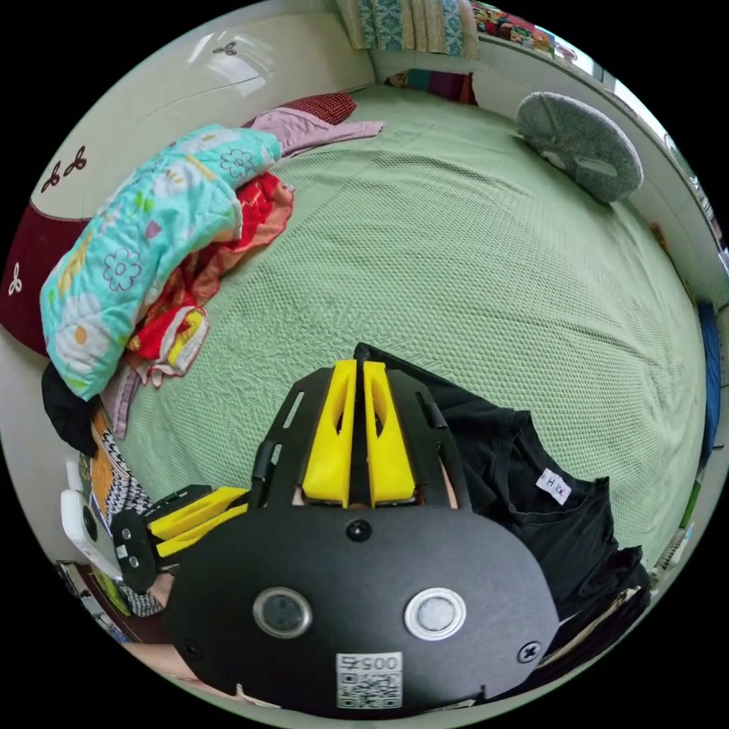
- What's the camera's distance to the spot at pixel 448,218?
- Around 0.291 m.
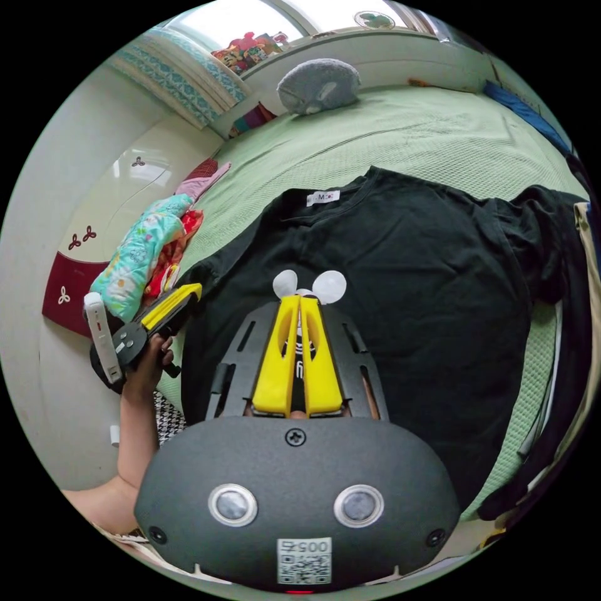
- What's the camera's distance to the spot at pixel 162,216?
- Around 0.542 m.
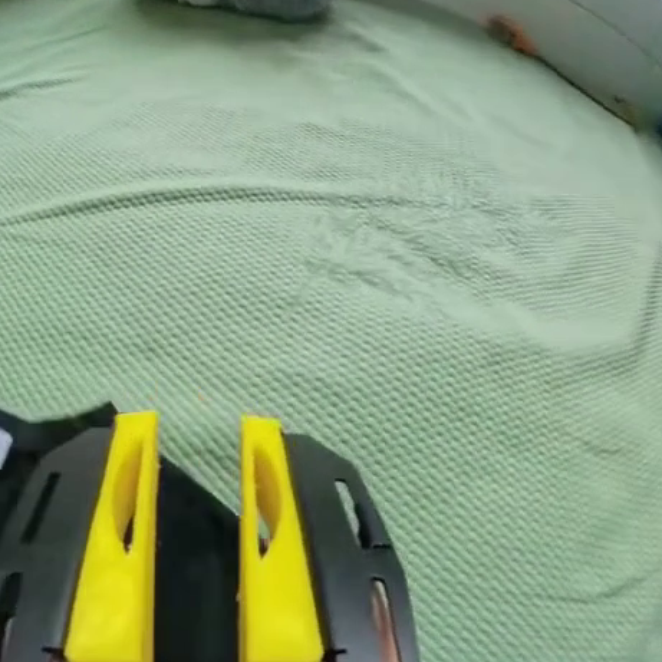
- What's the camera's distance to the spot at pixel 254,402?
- Around 0.285 m.
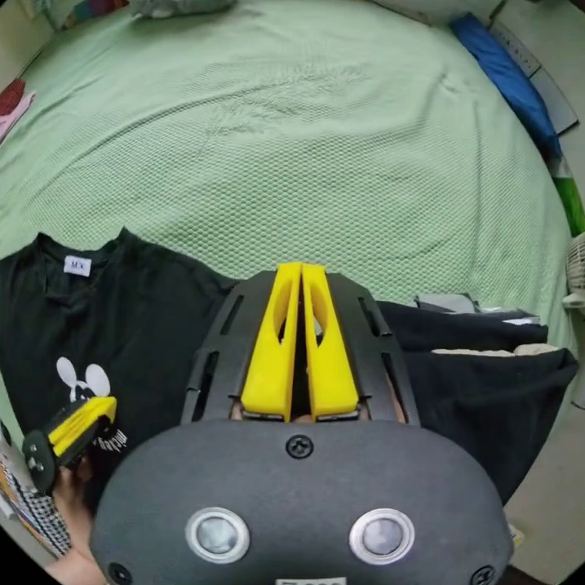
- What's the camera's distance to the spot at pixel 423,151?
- Around 0.342 m.
